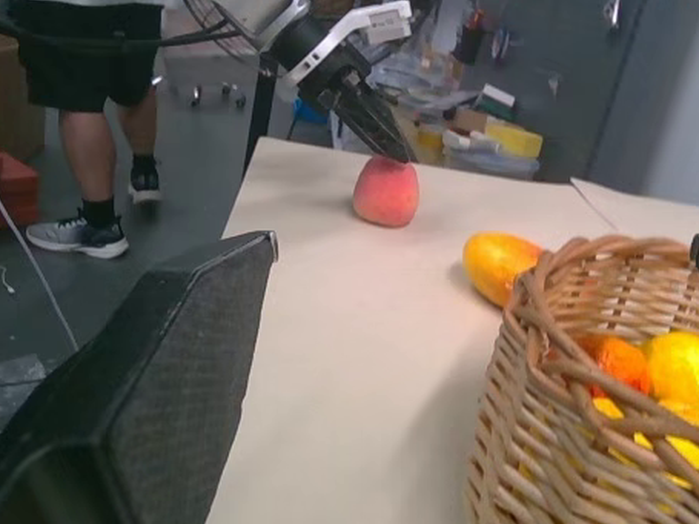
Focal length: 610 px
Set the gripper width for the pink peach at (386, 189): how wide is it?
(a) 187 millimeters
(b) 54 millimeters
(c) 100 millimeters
(b) 54 millimeters
